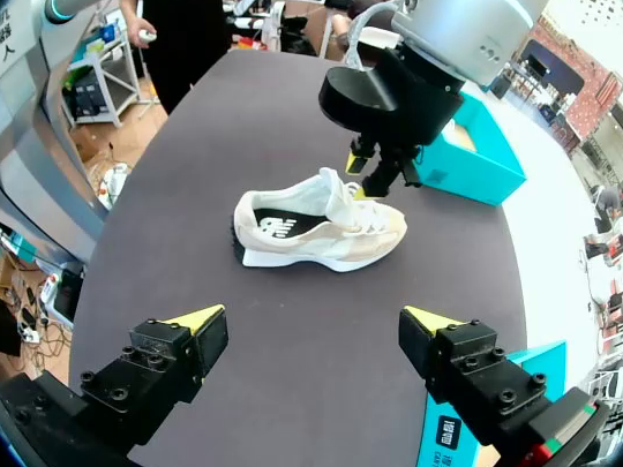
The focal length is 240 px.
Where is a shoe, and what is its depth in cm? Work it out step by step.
Location: (306, 221)
Opposite edges: (317, 262), (323, 169)
Size in the image = √((323 - 317)² + (262 - 169)²) = 93 px
Real size ≈ 13.9 cm
Depth = focal length · real size / size in the image = 240 · 13.9 / 93 = 35.9 cm
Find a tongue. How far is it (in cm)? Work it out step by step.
Location: (339, 215)
Opposite edges: (331, 168), (341, 225)
Size in the image = √((341 - 331)² + (225 - 168)²) = 58 px
Real size ≈ 7.9 cm
Depth = focal length · real size / size in the image = 240 · 7.9 / 58 = 32.7 cm
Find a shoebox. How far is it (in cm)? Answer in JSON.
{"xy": [471, 163], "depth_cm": 44.7}
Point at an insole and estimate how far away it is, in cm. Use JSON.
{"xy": [280, 224], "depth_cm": 37.5}
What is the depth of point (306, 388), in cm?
29.7
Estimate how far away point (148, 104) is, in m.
1.600
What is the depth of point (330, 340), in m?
0.339
